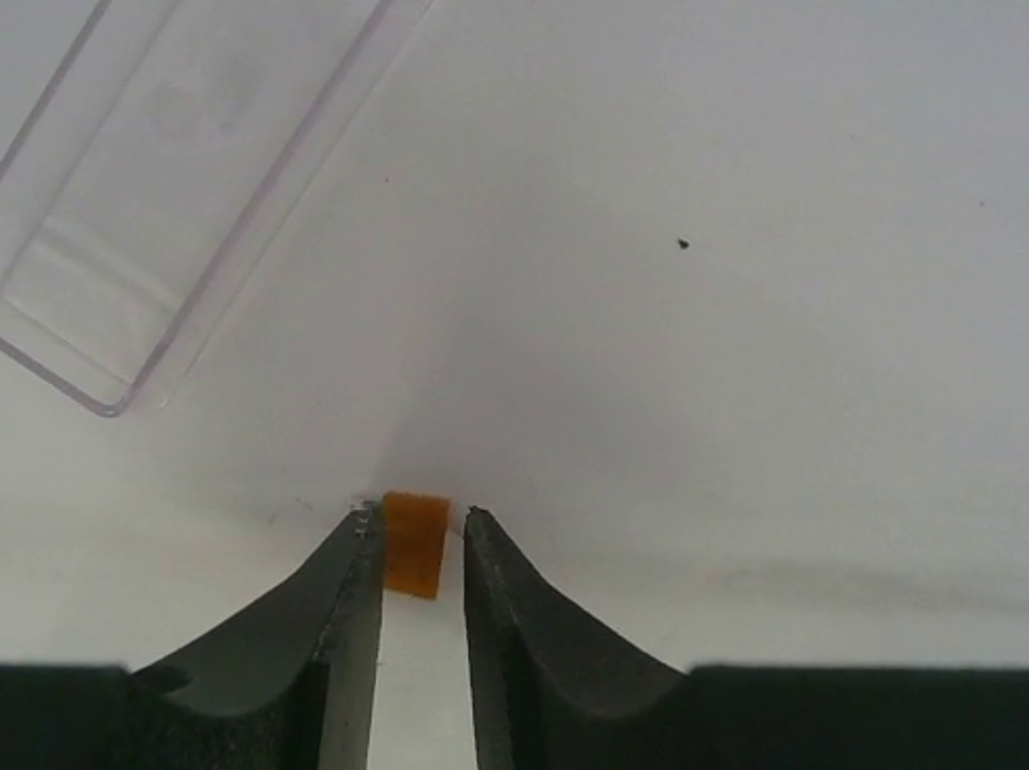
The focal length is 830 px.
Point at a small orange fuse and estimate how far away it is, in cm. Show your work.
Position in the image: (414, 517)
Edges: (415, 494), (415, 594)
Apparent size = 594 - 494 = 100 px
True size ≈ 1.9 cm
Depth = focal length · true size / apparent size = 830 · 1.9 / 100 = 15.8 cm
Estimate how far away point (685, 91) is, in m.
0.14
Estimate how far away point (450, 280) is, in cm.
14.7
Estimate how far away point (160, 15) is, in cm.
14.2
